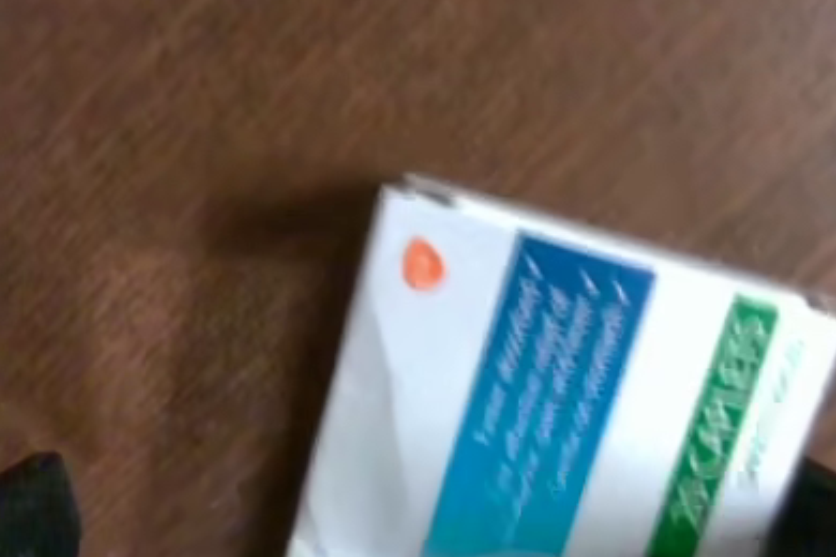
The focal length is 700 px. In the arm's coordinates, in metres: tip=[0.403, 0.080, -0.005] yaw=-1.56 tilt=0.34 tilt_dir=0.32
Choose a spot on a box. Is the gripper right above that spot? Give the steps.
Box: at (590, 388)
Going straight down, the gripper lands at: (411, 487)
Error right in the image ≈ 0.021 m
Error up in the image ≈ 0.021 m
Image right, in the arm's axes = (cos(yaw), sin(yaw)) = (cos(-1.56), sin(-1.56)) = (0.011, -1.000)
Image up, in the arm's axes = (-sin(yaw), cos(yaw)) = (1.000, 0.011)
Move = error right × image right + error up × image up = 0.021 × (0.011, -1.000) + 0.021 × (1.000, 0.011) = (0.021, -0.021) m
Goal = tip + move = (0.403, 0.080) + (0.021, -0.021) = (0.424, 0.059) m
Length of the move = √(0.021² + (-0.021)²) = 0.030 m
Lined up (within 0.02 m)? 0.030 ≥ 0.02, so no
